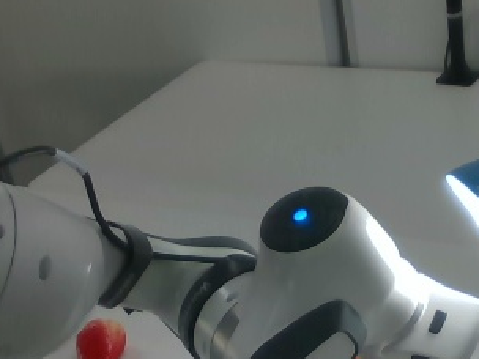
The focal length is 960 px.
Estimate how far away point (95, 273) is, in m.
0.586
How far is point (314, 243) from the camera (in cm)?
70.0
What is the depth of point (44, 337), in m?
0.571
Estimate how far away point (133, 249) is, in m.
0.727
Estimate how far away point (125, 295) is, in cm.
74.4
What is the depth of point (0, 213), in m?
0.547
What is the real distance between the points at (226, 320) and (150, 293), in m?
0.071
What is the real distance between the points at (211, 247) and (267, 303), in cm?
10.6
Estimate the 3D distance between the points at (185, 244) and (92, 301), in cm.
20.5
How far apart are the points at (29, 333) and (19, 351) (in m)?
0.018
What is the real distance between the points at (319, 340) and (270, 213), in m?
0.105
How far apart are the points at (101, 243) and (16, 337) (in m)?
0.081
